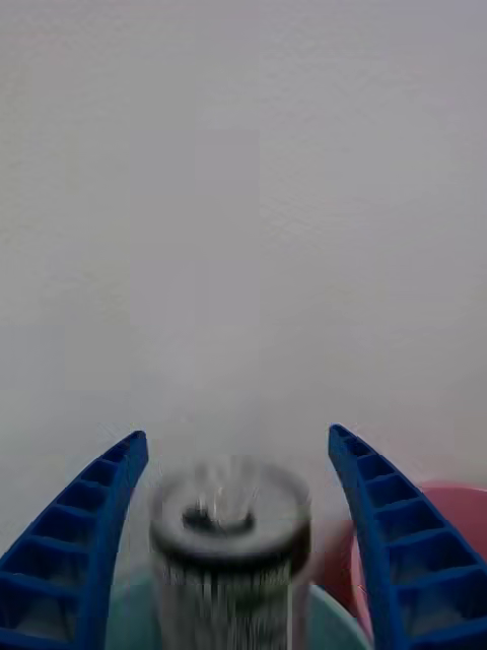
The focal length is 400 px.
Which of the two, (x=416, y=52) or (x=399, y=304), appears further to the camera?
(x=399, y=304)

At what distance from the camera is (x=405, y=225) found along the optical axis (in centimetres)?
20.2

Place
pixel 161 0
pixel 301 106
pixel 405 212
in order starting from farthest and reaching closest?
pixel 405 212 > pixel 301 106 > pixel 161 0

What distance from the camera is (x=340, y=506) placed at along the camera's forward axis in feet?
0.851

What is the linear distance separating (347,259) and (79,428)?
0.501 ft

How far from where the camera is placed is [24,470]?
0.186 metres

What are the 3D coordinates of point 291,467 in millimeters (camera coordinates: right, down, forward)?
(29, 82, 233)

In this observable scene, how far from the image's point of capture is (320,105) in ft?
0.557

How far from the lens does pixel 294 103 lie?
16.7 cm

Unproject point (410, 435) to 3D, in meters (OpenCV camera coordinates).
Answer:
(0.109, 0.070, 0.256)

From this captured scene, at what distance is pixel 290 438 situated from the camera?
227 millimetres

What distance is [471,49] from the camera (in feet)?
0.593

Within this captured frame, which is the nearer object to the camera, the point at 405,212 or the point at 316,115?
the point at 316,115

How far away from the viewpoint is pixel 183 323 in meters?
0.184

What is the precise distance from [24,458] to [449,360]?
23.9 centimetres

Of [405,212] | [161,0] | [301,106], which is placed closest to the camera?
[161,0]

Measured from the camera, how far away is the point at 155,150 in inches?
6.20

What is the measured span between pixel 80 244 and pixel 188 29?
0.297 feet

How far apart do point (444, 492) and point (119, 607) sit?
217 mm

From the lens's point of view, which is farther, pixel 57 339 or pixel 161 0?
pixel 57 339

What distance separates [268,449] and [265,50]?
0.191 meters

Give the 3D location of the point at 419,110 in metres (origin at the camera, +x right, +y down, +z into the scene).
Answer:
(0.082, -0.101, 0.183)

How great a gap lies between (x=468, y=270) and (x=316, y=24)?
0.483 ft
